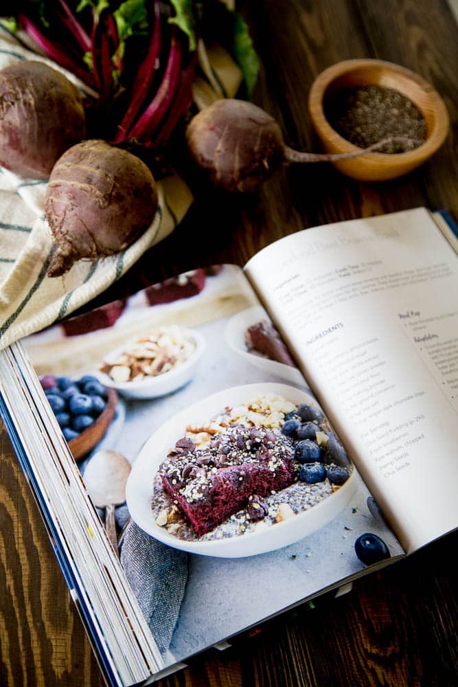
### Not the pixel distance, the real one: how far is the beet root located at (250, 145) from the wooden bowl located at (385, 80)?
15.8cm

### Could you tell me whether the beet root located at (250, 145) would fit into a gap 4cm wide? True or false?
false

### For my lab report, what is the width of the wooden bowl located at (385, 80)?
11.3cm

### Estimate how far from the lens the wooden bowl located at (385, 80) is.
58.8cm

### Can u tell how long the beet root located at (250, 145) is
17.2cm

